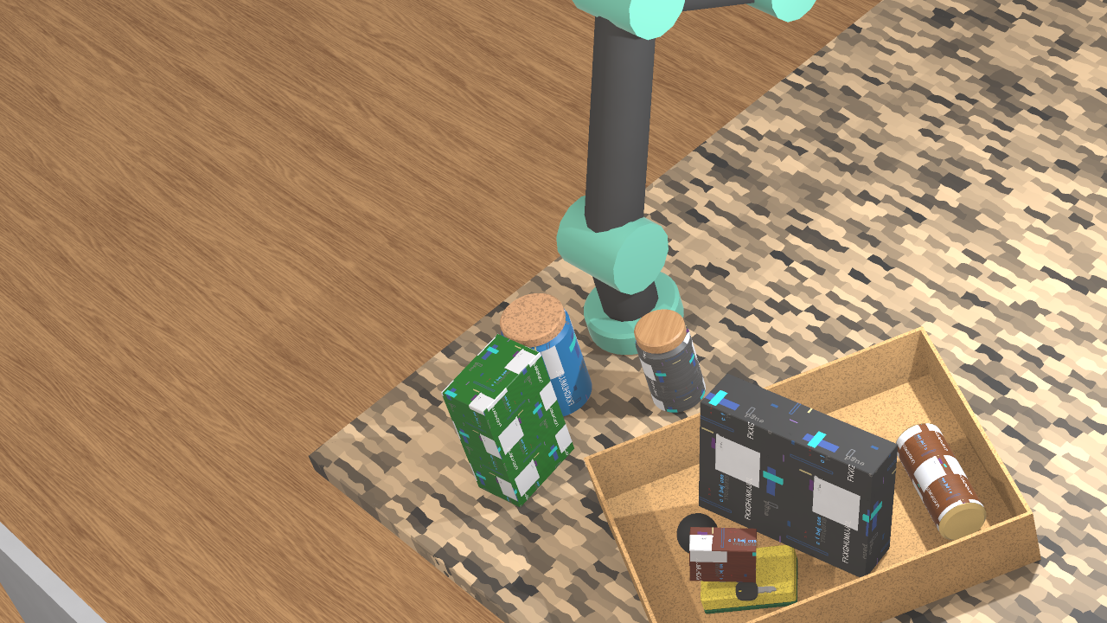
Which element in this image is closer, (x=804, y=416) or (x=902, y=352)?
(x=804, y=416)

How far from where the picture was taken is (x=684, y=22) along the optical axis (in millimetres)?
4647

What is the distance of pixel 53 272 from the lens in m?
4.585

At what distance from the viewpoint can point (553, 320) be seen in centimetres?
297.7

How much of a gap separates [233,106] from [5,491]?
35.78 inches

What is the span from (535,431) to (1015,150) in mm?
701

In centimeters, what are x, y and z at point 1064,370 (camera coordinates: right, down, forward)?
(56.2, 6.5, 292.5)

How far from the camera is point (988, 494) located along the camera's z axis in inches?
111.23

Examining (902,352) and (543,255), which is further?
(543,255)

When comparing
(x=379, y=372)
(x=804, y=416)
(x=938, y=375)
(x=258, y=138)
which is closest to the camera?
(x=804, y=416)

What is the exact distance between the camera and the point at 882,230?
3.146 m

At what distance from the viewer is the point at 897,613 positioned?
2.744 m

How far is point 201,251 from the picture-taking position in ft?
14.862

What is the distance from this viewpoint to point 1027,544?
107.52 inches

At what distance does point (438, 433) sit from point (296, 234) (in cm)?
147.1

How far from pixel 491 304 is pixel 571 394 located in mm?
1243

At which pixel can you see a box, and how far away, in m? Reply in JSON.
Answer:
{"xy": [722, 555], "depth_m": 2.740}

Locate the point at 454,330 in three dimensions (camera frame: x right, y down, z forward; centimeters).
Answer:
(-15.8, 3.0, 424.5)
